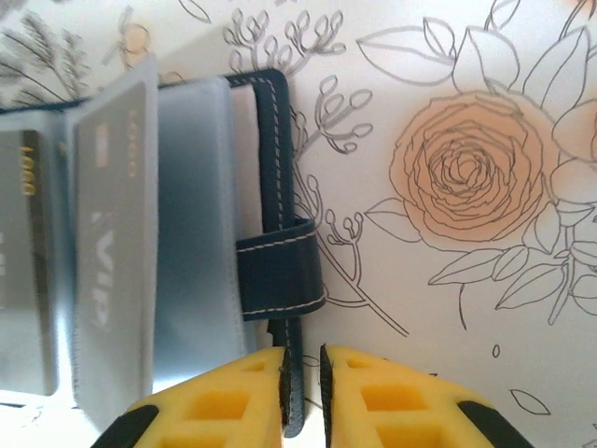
How far would I have to move to get from the card holder located at 276,140 to point 490,78 in a straight line? In metres, please. Answer: 0.056 m
What depth would a depth sensor at the camera report for the card holder located at 276,140? In metres, please. Answer: 0.099 m
Compute the depth difference, point 44,315 minus point 106,184. In metres, please. Answer: 0.021 m
How far is point 162,148 from me, looking through this camera? In metres, please. Answer: 0.097 m
What's the distance from my viewpoint to point 209,39? In metres, please. Answer: 0.108 m
What is the direct line distance between point 162,148 and point 44,315? In metres, please. Answer: 0.069 m
Given 0.14 m, is point 497,109 nearer the camera than that? (yes/no) Answer: Yes
How far away does point 490,78 sit from the point where this was shot? In metres, please. Answer: 0.090 m
